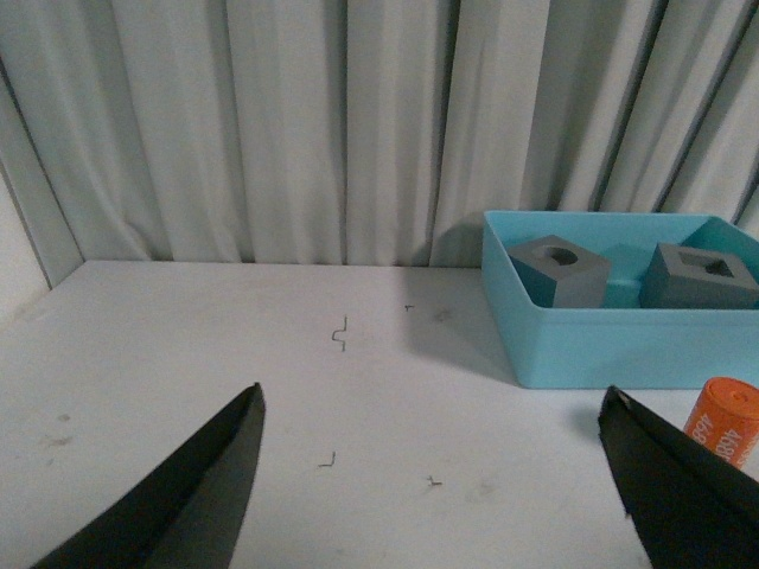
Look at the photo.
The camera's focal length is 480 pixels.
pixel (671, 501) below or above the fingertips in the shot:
below
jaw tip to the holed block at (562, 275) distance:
0.444 meters
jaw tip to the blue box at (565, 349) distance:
0.381 meters
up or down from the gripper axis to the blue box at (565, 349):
down
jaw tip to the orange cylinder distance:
0.361 meters
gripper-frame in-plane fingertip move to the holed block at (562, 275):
right by 0.187 meters, then down by 0.168 meters
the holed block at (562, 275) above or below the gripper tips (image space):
above
